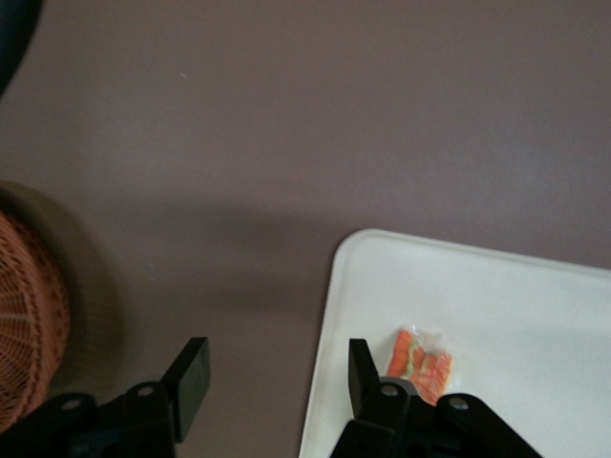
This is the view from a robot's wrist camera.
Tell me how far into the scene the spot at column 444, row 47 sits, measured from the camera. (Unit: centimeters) 30.8 centimeters
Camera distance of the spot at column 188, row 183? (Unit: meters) 0.351 meters
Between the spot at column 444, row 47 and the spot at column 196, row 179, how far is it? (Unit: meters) 0.247 meters
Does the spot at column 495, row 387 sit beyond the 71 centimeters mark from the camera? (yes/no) no
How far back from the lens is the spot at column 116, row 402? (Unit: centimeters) 11.3 centimeters
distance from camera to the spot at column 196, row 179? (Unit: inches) 13.8 inches
